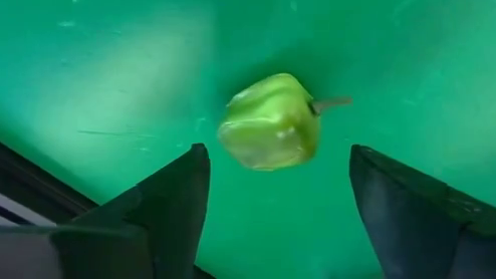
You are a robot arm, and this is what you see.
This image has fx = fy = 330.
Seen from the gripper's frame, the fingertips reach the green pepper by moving 4 mm left, 14 mm up and 2 mm back.
